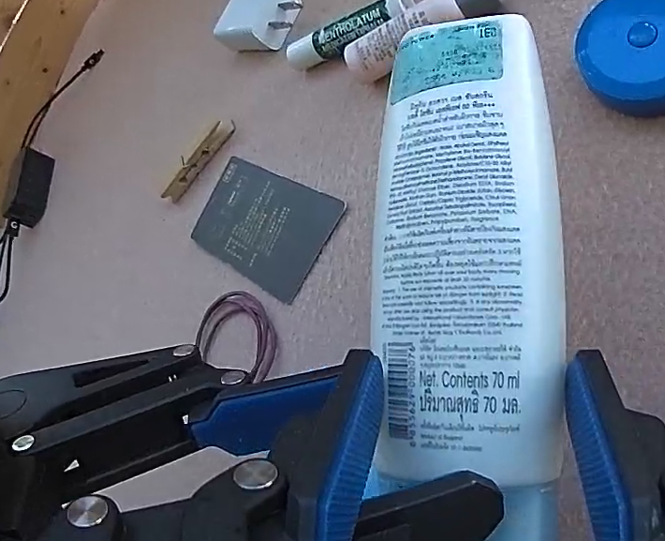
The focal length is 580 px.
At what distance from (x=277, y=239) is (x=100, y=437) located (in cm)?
14.4

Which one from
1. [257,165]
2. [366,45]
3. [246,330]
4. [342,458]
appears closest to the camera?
[342,458]

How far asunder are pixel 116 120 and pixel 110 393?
355 mm

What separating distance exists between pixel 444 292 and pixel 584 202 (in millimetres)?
79

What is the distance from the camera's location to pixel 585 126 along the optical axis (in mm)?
176

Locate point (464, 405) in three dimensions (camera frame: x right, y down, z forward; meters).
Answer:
(0.026, 0.028, 0.116)

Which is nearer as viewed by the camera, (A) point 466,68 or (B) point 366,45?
(A) point 466,68

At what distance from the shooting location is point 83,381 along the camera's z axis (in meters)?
0.161

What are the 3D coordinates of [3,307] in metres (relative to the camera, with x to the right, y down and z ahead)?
(-0.351, 0.045, 0.539)

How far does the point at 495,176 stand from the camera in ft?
0.393

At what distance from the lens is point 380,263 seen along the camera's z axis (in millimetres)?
133

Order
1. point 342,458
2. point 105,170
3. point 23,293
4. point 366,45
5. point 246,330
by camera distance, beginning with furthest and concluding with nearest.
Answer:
point 23,293, point 105,170, point 246,330, point 366,45, point 342,458

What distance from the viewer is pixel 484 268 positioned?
118mm

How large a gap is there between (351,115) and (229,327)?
0.371ft

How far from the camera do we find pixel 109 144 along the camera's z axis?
1.455ft

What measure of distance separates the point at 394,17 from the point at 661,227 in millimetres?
143

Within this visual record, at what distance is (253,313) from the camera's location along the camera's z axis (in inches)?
10.17

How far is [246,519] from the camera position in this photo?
76 mm

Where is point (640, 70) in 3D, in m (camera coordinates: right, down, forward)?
(0.094, -0.062, 0.154)

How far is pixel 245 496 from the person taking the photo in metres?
0.080

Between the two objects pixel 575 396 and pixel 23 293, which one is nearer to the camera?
pixel 575 396

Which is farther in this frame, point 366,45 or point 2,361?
point 2,361
